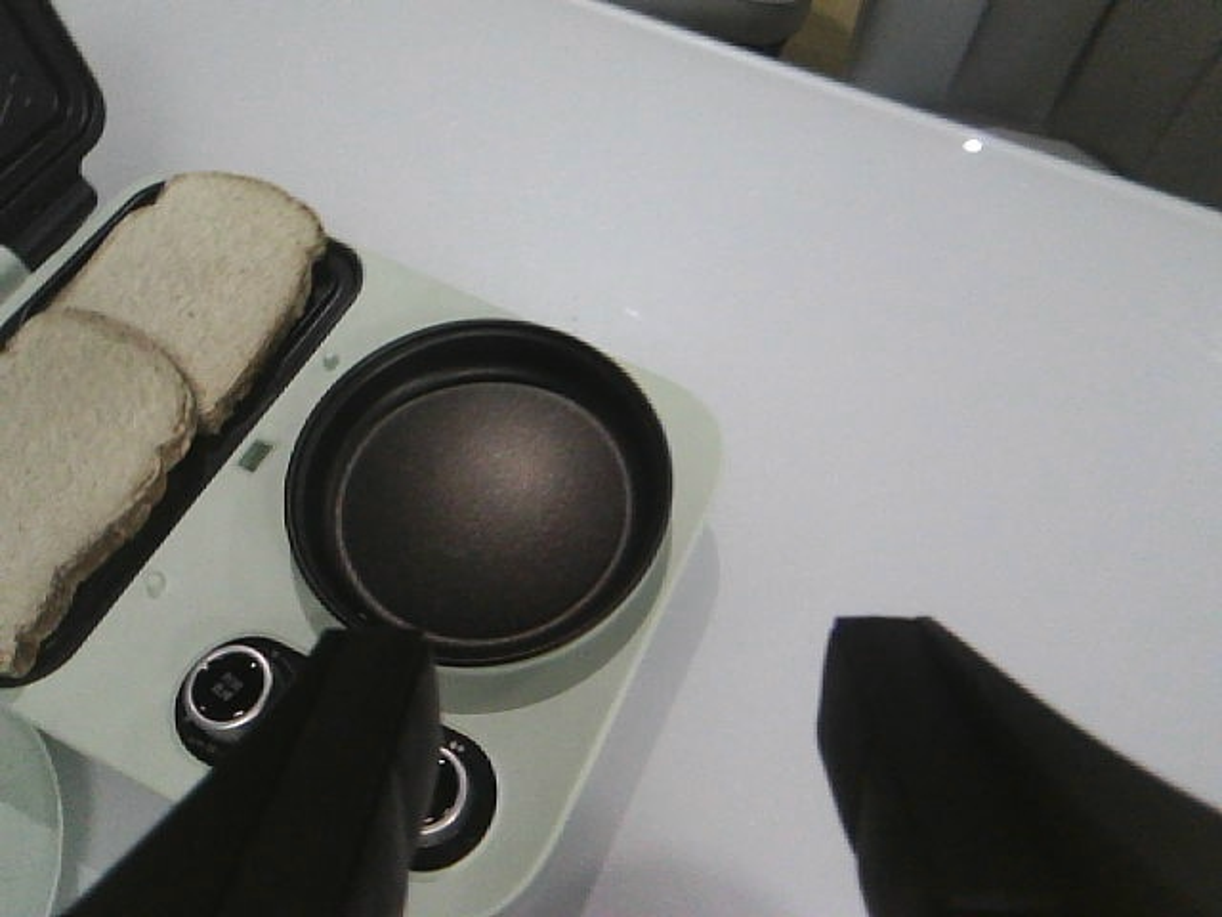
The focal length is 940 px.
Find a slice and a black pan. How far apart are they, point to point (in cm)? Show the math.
Slice: at (205, 268), depth ≈ 45.8 cm
Black pan: at (478, 497), depth ≈ 42.1 cm
Gap across the image ≈ 17.5 cm
Depth gap = 45.8 − 42.1 = 3.7 cm
Distance = √(gap across the image² + depth gap²) = √(17.5² + 3.7²) = 17.9 cm
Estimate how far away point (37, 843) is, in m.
0.387
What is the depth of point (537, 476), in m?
0.428
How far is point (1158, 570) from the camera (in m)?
0.489
